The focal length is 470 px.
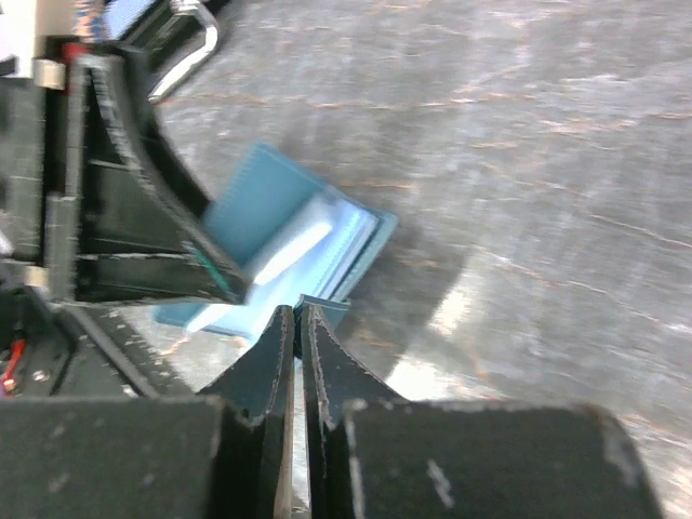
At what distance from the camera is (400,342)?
0.238 meters

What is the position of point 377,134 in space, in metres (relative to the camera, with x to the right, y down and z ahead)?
(0.018, -0.072, 0.272)

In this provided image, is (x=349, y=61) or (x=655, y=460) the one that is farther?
(x=349, y=61)

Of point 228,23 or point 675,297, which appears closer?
point 675,297

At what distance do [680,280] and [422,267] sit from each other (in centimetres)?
10.4

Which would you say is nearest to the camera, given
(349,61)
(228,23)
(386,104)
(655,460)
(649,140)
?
(655,460)

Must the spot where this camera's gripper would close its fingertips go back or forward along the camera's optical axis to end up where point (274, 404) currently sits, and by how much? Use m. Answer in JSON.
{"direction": "back", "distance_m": 0.076}

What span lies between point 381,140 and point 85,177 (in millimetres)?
160

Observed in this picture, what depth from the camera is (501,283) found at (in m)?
0.222

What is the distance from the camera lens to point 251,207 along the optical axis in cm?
21.9

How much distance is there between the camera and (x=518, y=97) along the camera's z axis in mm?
238

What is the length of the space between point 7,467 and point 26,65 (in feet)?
0.579

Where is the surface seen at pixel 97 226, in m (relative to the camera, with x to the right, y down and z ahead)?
(-0.101, -0.013, 0.182)

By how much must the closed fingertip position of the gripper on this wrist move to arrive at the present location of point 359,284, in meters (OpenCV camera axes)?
(0.022, -0.004, 0.107)

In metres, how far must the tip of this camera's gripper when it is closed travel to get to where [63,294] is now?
0.104

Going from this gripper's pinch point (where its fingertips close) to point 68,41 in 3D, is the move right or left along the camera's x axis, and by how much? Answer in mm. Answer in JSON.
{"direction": "left", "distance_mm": 91}

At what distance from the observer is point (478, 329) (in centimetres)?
22.2

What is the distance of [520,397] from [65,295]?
195 millimetres

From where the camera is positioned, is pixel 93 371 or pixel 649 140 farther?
pixel 93 371

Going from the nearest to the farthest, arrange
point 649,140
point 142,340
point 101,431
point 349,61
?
point 101,431, point 649,140, point 349,61, point 142,340

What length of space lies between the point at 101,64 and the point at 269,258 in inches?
4.18

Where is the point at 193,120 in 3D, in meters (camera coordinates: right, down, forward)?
(-0.120, -0.109, 0.356)

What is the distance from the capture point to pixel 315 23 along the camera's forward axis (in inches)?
12.45

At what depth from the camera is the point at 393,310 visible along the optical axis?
0.800ft

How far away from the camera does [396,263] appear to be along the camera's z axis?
0.249m

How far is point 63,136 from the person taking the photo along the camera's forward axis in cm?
16.8
